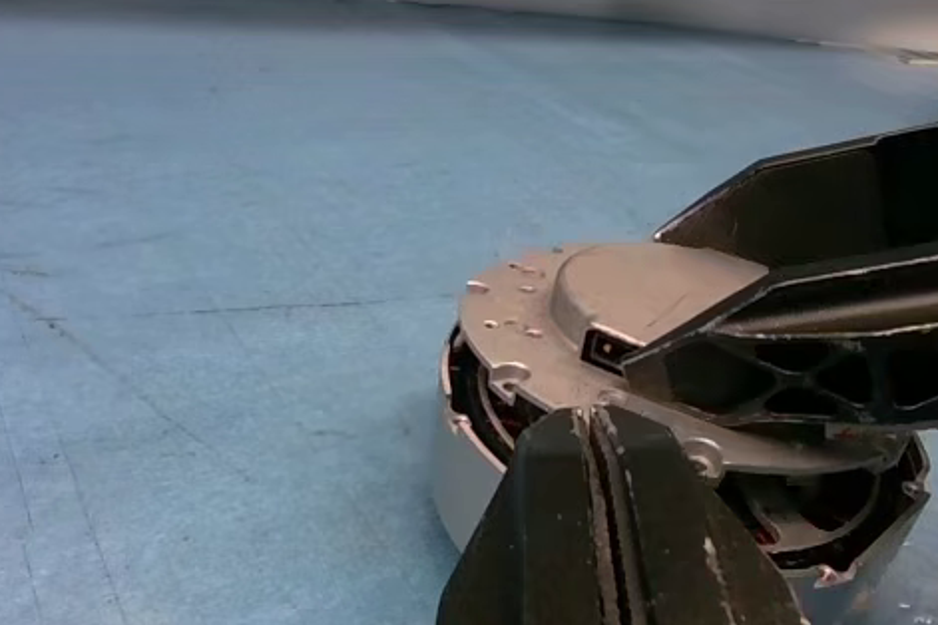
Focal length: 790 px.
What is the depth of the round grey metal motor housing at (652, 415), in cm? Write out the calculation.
Actual size ≈ 8.6 cm
Edge pixels: (443, 363), (924, 483)
Size in the image = √((924 - 443)² + (483 - 363)²) = 496 px
Depth = focal length · actual size / size in the image = 790 · 8.6 / 496 = 13.7 cm
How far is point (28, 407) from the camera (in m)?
0.162
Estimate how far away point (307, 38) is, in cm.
43.6
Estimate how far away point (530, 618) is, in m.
0.062
